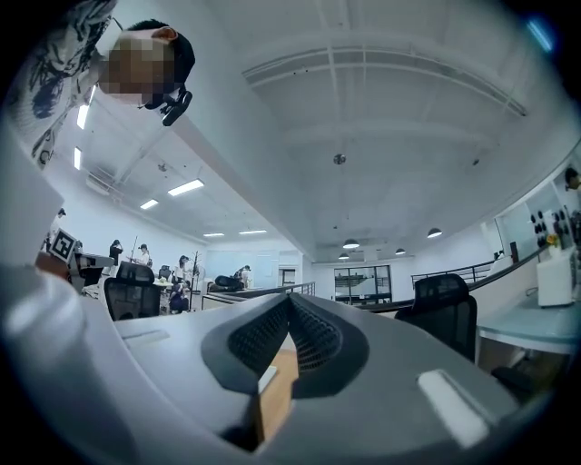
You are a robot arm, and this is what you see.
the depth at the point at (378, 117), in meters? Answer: 1.764
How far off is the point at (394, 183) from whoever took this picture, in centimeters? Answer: 313.5
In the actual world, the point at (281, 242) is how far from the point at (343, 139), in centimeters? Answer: 455.5
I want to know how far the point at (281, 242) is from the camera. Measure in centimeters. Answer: 591.8
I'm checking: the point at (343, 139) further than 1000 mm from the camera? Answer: Yes.
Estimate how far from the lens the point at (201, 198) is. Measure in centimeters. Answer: 421.6
